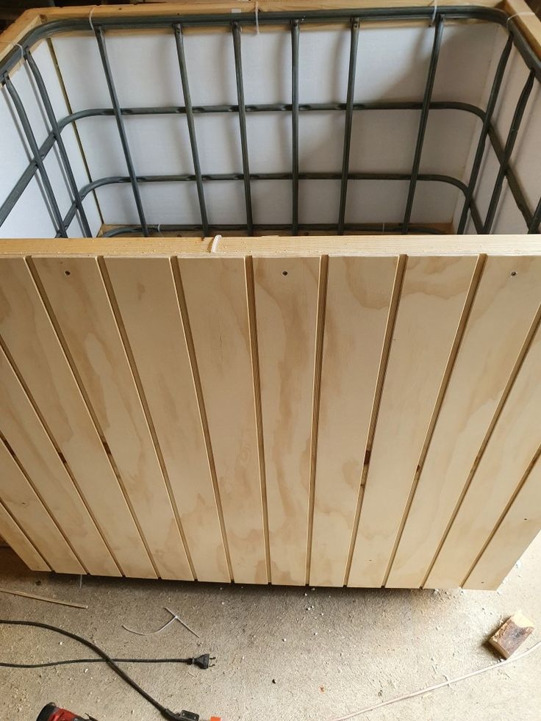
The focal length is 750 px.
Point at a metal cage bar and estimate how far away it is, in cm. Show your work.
Location: (348, 120)
Edges: (339, 234), (356, 18)
Size in the image = √((356 - 339)² + (234 - 18)²) = 217 px
Real size ≈ 57.2 cm
Distance = focal length · real size / size in the image = 750 · 57.2 / 217 = 197.7 cm
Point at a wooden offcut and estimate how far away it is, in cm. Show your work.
Location: (511, 634)
Edges: (497, 650), (525, 617)
Size in the image = √((525 - 497)² + (650 - 617)²) = 43 px
Real size ≈ 10.9 cm
Distance = focal length · real size / size in the image = 750 · 10.9 / 43 = 190.1 cm
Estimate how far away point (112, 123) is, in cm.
211.0
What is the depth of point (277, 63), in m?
1.97
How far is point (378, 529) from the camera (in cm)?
167.9
